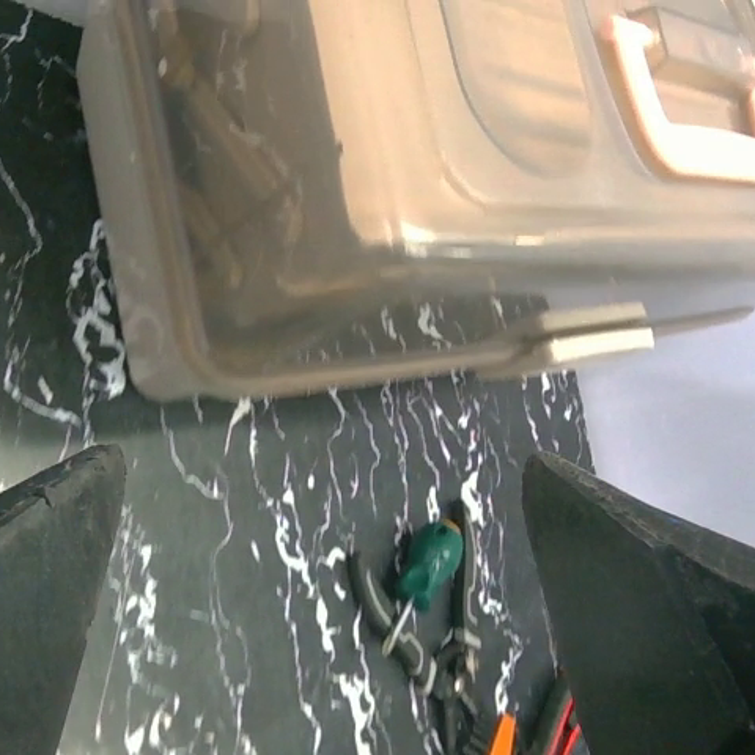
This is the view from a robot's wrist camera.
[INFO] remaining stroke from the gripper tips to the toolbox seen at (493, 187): 90 mm
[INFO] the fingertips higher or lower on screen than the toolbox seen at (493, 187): Lower
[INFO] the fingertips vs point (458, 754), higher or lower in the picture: Higher
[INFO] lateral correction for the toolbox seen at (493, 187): Right
